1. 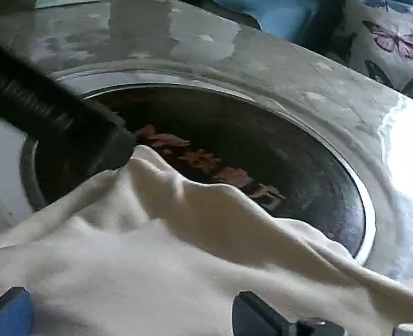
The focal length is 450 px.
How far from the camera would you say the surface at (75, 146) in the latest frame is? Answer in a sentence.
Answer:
The camera depth at the surface at (75, 146) in the latest frame is 13.8 centimetres.
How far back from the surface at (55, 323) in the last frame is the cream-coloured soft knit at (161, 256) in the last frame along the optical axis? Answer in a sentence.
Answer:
The depth offset of the cream-coloured soft knit at (161, 256) in the last frame relative to the surface at (55, 323) in the last frame is 5.6 centimetres.
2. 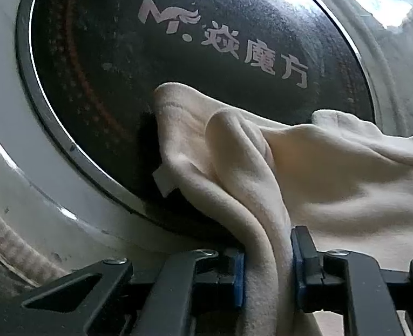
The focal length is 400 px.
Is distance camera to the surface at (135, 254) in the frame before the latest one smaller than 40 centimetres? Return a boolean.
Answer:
True
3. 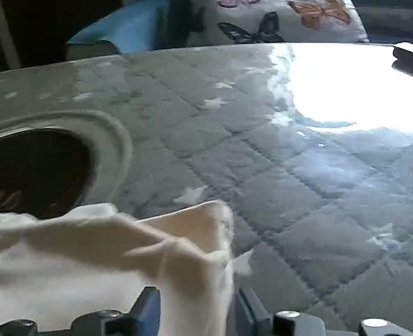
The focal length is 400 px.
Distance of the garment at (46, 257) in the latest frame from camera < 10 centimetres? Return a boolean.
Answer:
False
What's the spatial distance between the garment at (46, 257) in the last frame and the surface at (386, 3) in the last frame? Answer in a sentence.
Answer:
As the crow flies, the garment at (46, 257) in the last frame to the surface at (386, 3) in the last frame is 176.4 centimetres.
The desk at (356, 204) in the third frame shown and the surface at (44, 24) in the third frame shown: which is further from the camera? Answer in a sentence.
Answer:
Of the desk at (356, 204) in the third frame shown and the surface at (44, 24) in the third frame shown, the more distant from the viewpoint is the surface at (44, 24) in the third frame shown.
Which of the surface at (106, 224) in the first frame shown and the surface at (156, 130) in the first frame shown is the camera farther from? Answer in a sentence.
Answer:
Of the surface at (106, 224) in the first frame shown and the surface at (156, 130) in the first frame shown, the one farther from the camera is the surface at (156, 130) in the first frame shown.
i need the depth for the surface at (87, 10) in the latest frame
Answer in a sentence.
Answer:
The estimated depth of the surface at (87, 10) in the latest frame from the camera is 224.9 centimetres.
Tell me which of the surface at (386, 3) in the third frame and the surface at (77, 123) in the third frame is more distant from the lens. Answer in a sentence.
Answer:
When the surface at (386, 3) in the third frame and the surface at (77, 123) in the third frame are compared by camera distance, the farther is the surface at (386, 3) in the third frame.
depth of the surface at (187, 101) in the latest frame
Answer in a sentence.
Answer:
From the lens, the surface at (187, 101) in the latest frame is about 41.0 centimetres away.
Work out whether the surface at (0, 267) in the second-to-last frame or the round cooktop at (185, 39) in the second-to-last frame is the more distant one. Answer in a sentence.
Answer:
Out of the surface at (0, 267) in the second-to-last frame and the round cooktop at (185, 39) in the second-to-last frame, the one further from the camera is the round cooktop at (185, 39) in the second-to-last frame.
